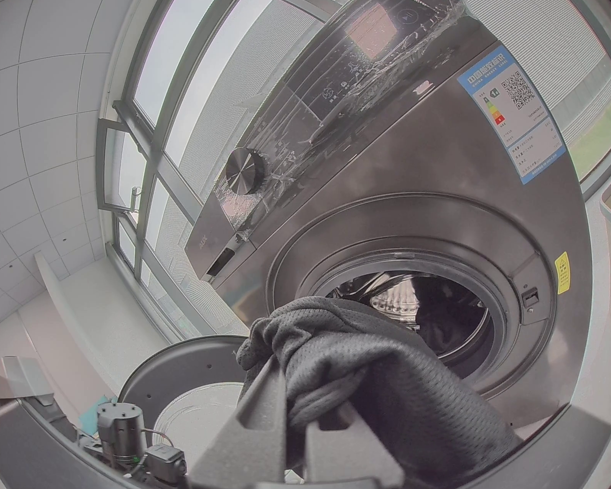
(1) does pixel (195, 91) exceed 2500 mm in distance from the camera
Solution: no
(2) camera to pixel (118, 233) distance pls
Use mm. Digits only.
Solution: 2611
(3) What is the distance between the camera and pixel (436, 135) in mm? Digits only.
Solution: 143
